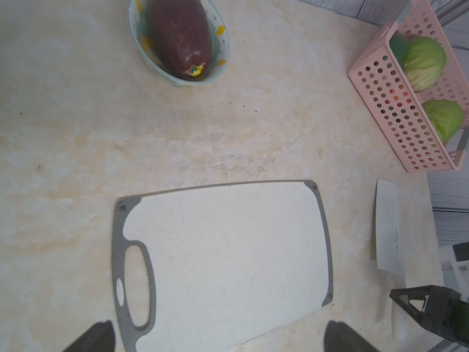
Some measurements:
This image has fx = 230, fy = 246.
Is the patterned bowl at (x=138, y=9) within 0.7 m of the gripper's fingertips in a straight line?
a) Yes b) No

a)

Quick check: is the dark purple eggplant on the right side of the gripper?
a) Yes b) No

b)

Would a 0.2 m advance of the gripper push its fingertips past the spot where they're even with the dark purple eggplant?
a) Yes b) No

b)

